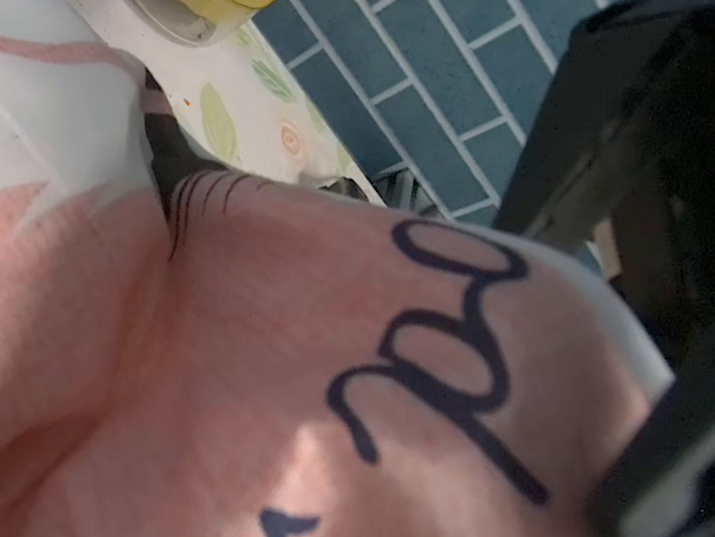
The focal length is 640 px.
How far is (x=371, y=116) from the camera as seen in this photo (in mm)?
573

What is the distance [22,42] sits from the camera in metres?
0.097

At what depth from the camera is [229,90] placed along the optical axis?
0.405 meters

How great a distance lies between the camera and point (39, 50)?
0.101m
